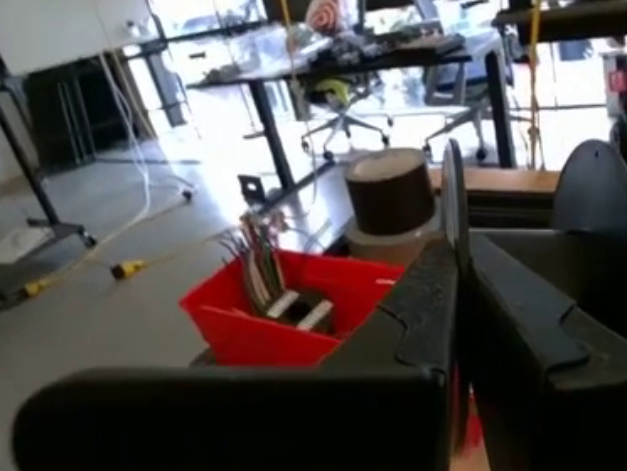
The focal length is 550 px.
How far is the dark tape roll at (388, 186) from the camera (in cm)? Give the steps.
Real size ≈ 10.0 cm
Edge pixels: (350, 202), (431, 183)
Apparent size = √((431 - 350)² + (202 - 183)²) = 83 px
Depth = focal length · real size / apparent size = 550 · 10.0 / 83 = 66.3 cm
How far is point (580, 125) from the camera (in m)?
3.153
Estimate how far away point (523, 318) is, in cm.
7.0
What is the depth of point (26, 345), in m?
2.201
